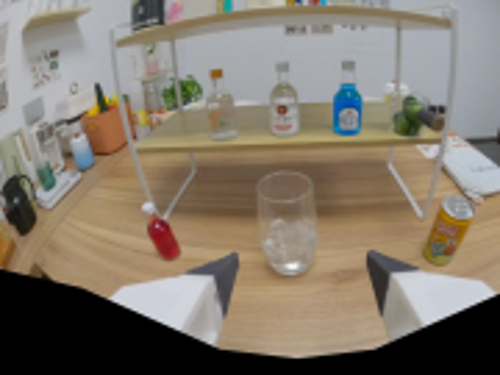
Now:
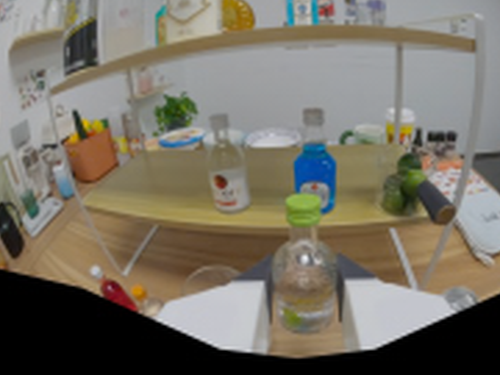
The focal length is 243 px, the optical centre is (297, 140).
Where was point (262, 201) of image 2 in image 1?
[306, 130]
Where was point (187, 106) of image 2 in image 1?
[193, 88]
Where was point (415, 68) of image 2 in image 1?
[408, 55]
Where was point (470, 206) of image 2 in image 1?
[459, 159]
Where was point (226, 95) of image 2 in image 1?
[227, 79]
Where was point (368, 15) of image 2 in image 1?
[378, 3]
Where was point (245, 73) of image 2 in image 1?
[246, 58]
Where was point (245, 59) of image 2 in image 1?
[246, 44]
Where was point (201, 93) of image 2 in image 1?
[202, 77]
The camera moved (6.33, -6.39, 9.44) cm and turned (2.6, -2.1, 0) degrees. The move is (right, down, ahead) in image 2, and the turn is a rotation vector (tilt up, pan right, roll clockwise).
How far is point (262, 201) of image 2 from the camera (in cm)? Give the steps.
Same point in image 1: (306, 130)
Lens distortion: small
With the camera's turn undone = (306, 130) rotated by (-2.6, 2.1, 0) degrees = (315, 141)
Disparity in y = 141 - 201 = -60 px
Pixels from centre = 141 - 140 = 1 px
Depth = (focal length * move down - pixels from centre * move ahead) / disparity = (243 * (-6.39) - 1 * 9.44) / (-60) = (-1552.77 - 9.44) / (-60) = -1562.21 / (-60) = 26.0 cm
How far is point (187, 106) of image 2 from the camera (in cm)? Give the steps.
Same point in image 1: (193, 88)
Lens distortion: too large to triangulate
Estimated depth ~ 138.1 cm
